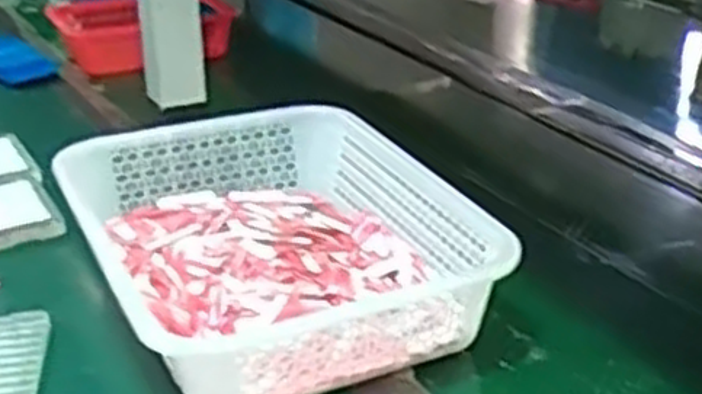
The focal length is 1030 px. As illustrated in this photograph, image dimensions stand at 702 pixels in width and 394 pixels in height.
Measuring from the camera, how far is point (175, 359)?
0.644m

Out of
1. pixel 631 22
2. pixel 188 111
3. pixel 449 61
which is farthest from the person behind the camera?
pixel 631 22

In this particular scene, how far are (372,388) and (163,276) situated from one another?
20.1 cm

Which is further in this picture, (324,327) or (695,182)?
(695,182)

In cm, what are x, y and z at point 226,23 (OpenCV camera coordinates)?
(-17.2, -24.0, 146.3)

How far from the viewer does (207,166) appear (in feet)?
3.136

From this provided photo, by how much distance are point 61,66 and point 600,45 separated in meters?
0.936

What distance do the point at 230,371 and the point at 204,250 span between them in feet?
0.635

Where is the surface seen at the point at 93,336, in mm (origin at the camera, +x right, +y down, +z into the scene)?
(-185, 101, 760)

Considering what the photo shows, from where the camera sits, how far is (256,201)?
37.57 inches

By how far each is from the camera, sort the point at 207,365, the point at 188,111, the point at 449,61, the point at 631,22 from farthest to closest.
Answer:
the point at 631,22 → the point at 449,61 → the point at 188,111 → the point at 207,365

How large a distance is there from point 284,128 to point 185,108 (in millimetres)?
92

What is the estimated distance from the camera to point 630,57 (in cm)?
186.5

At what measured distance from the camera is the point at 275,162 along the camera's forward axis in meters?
0.978

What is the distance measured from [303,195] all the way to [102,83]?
1.477 ft

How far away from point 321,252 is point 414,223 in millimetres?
85

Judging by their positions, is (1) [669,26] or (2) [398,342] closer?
(2) [398,342]

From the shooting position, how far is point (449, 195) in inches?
31.71

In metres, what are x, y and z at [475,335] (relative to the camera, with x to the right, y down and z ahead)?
(0.091, 0.100, 0.742)

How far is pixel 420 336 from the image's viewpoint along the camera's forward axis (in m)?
0.708

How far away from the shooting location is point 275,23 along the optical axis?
9.241 feet

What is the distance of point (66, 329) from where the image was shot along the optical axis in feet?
2.524

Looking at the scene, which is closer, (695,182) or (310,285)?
(310,285)
